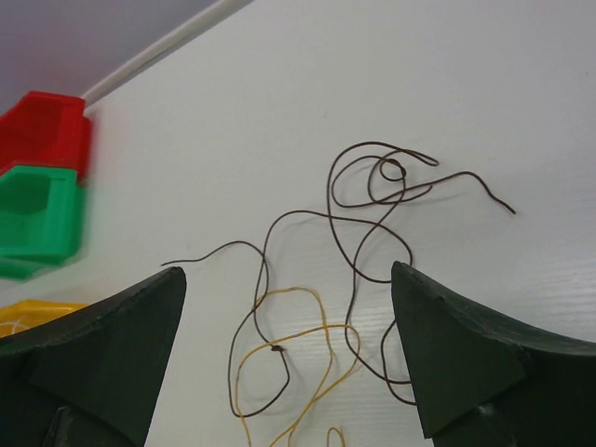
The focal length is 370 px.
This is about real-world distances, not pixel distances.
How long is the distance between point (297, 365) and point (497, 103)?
0.236m

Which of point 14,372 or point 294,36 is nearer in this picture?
point 14,372

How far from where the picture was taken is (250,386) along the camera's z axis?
295mm

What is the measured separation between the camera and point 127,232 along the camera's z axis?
1.435 feet

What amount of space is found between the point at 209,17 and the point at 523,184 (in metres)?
0.427

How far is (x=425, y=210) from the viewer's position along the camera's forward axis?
25.8cm

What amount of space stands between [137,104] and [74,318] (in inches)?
18.92

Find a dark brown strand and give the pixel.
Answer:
[340, 199]

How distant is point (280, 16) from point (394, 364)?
361mm

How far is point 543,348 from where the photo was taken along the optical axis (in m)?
0.065

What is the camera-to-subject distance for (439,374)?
9.8cm

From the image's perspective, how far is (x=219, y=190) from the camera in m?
0.372

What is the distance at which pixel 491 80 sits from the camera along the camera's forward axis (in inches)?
10.10

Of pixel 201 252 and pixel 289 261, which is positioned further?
pixel 201 252

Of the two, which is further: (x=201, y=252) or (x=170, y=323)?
(x=201, y=252)

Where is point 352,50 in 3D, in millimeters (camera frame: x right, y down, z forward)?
(48, -158, 329)

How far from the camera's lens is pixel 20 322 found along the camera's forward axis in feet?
1.307

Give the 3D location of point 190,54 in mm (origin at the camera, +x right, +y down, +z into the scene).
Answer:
(-139, -218, 464)
